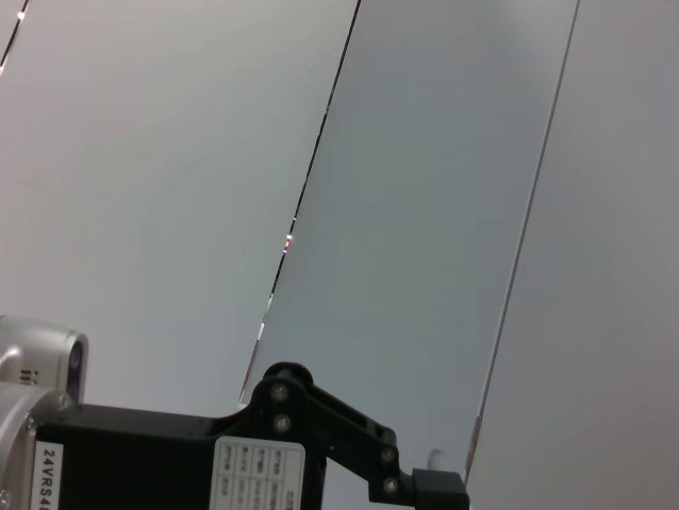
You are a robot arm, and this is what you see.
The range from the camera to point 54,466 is 21.8 centimetres.
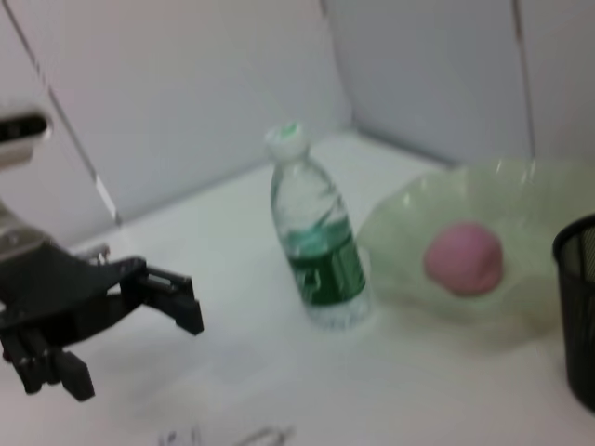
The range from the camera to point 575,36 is 45.1 centimetres.
